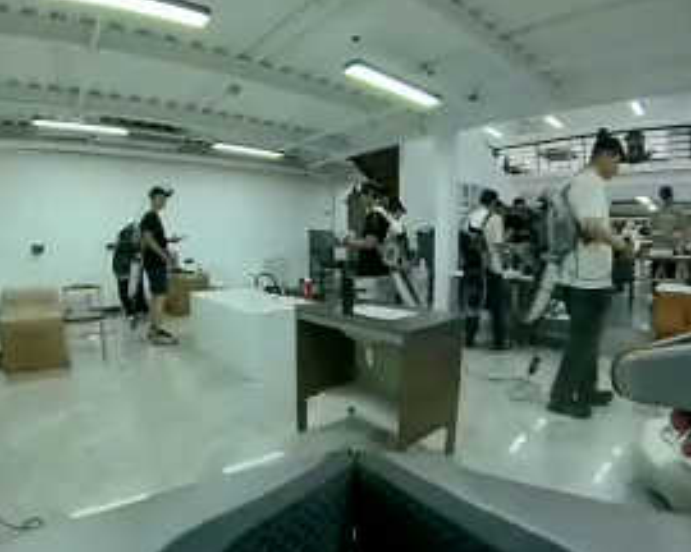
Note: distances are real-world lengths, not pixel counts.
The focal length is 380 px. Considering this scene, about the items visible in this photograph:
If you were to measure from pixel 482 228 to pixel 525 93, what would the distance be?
1685mm

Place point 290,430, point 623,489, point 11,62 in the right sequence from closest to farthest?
point 623,489 → point 290,430 → point 11,62

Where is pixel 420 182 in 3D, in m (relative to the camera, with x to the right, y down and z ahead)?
(1.101, -1.367, 5.489)

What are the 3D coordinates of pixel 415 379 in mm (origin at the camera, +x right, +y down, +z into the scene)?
(315, 467, 1688)

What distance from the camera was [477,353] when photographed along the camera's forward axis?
3853 mm

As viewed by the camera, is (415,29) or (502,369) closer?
(415,29)

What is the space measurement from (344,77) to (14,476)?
4326mm

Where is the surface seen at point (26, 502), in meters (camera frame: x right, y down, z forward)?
(-1.393, 0.997, 1.274)

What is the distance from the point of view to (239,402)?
8.642 ft

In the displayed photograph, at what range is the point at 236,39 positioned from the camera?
10.002 feet

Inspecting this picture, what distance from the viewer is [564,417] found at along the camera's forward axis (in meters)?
2.29

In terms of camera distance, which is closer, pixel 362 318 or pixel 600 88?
pixel 362 318

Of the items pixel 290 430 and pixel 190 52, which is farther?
pixel 190 52

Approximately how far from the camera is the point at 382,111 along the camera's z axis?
4.55 meters

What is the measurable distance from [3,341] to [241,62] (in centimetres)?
335.4

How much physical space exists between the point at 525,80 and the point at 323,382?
3674 mm

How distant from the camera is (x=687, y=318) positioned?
2711 mm

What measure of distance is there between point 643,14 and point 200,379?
458.7 cm

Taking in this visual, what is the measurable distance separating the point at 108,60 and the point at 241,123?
2.12 metres

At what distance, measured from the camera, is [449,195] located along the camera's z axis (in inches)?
192.12

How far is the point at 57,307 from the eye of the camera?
313.8 centimetres

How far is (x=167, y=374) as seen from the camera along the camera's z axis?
309.1cm

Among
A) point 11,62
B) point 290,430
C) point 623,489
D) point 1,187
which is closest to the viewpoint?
point 623,489
